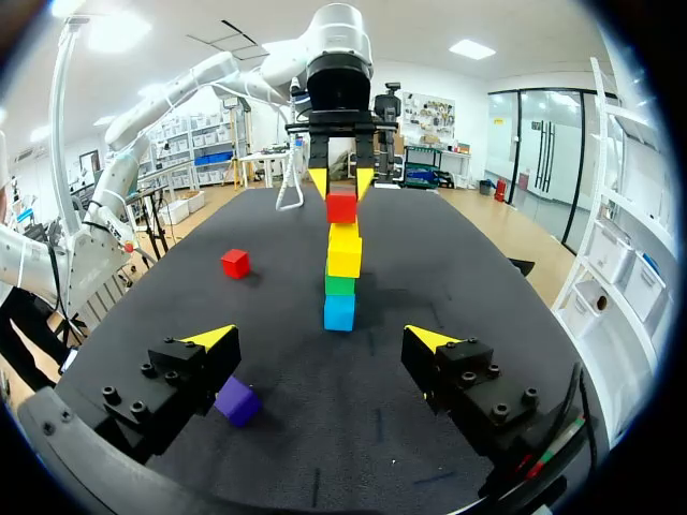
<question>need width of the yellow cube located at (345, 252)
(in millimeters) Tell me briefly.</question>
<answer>The width of the yellow cube located at (345, 252) is 30 millimeters.</answer>
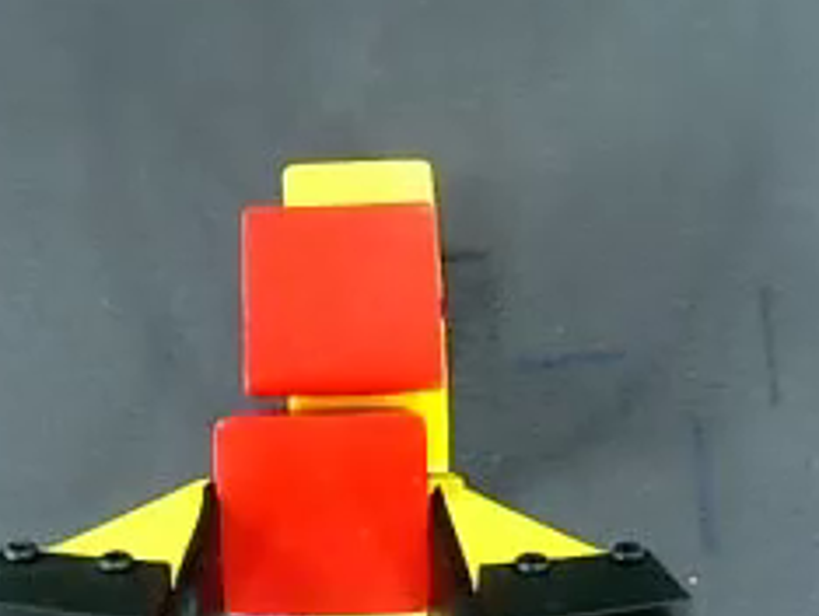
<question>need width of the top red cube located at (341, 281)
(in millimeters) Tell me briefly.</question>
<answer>The width of the top red cube located at (341, 281) is 30 millimeters.</answer>
